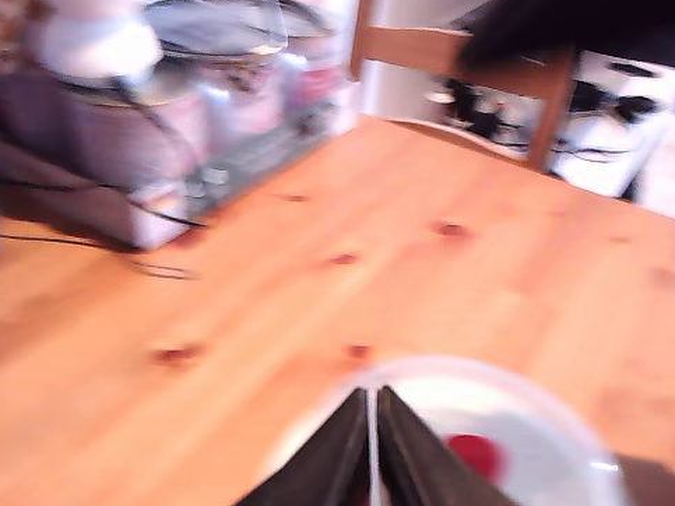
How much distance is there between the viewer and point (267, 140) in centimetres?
59.8

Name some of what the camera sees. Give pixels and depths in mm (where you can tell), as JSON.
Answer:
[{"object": "wooden chair", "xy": [453, 39]}, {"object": "dome", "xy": [528, 450], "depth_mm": 326}]

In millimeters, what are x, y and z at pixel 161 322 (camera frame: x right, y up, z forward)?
(-127, -50, 459)

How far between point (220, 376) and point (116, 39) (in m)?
0.25

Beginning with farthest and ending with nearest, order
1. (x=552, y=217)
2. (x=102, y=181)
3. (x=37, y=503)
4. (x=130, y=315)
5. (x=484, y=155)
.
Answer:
(x=484, y=155)
(x=552, y=217)
(x=102, y=181)
(x=130, y=315)
(x=37, y=503)

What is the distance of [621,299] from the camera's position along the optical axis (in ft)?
1.68

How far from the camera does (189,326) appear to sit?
1.498 feet

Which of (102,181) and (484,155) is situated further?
(484,155)

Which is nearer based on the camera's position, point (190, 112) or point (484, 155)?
point (190, 112)

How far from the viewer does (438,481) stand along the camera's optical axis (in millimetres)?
90

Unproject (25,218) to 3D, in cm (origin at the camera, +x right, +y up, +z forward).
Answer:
(-26.4, 2.9, 54.8)

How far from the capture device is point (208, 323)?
461mm

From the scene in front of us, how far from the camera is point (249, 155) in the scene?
1.917ft

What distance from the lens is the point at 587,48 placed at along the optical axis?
0.667ft

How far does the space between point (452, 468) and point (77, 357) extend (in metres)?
0.39

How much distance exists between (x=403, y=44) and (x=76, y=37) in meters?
0.50

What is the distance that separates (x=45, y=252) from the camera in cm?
51.4

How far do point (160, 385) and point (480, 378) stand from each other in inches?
8.05
